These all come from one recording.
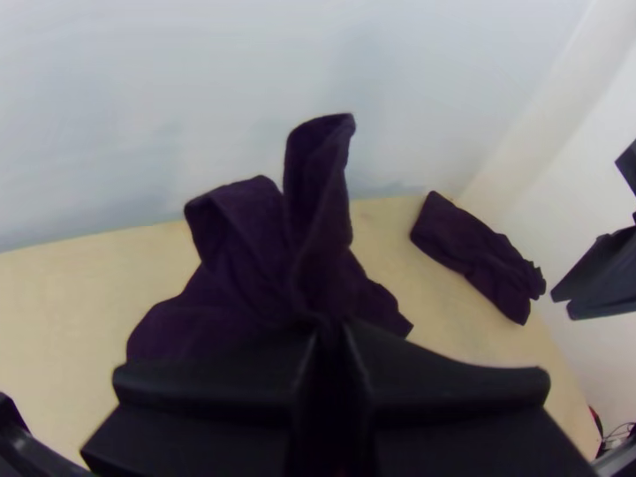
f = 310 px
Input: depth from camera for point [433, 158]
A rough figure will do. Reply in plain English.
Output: The depth is 68 cm.
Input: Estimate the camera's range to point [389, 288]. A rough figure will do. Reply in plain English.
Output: Somewhere near 44 cm.
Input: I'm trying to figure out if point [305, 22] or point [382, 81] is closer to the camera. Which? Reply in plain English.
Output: Closer: point [305, 22]
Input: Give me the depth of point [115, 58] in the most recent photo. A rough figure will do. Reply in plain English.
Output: 21 cm or so.
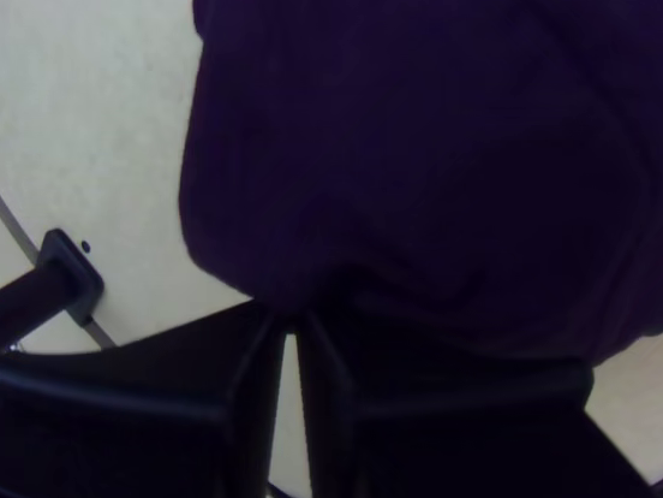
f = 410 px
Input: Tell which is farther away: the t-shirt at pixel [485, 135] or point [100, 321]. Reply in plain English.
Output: Point [100, 321] is further away.
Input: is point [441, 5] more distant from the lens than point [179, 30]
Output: no
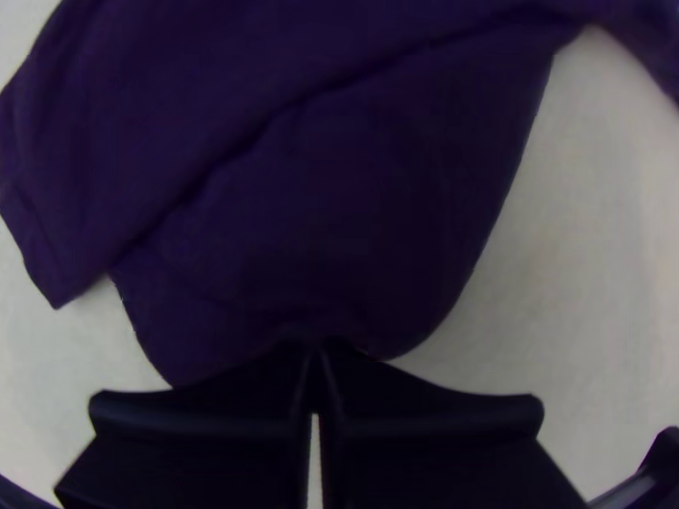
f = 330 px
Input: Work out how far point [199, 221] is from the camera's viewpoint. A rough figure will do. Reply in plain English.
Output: 13 cm from the camera.
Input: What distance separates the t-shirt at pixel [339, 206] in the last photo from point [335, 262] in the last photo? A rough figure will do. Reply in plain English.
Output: Around 2 cm, point to point.
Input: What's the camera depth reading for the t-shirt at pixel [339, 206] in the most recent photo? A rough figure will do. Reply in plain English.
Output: 13 cm from the camera.
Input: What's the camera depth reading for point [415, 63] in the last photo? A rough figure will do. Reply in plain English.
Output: 13 cm, roughly.
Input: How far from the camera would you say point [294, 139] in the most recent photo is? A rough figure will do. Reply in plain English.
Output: 13 cm, roughly.
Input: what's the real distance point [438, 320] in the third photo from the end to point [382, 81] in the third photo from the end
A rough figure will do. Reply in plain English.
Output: Around 38 cm.
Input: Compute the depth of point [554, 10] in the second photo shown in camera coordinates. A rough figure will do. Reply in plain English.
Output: 9 cm or so.
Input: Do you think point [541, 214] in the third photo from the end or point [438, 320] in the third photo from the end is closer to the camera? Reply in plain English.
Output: That would be point [438, 320] in the third photo from the end.
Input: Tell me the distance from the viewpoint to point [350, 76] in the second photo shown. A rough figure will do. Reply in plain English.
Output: Looks like 11 cm.
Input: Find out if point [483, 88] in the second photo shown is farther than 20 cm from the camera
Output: no
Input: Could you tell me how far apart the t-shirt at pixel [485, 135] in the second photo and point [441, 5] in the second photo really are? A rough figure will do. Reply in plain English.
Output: Roughly 4 cm in a straight line.
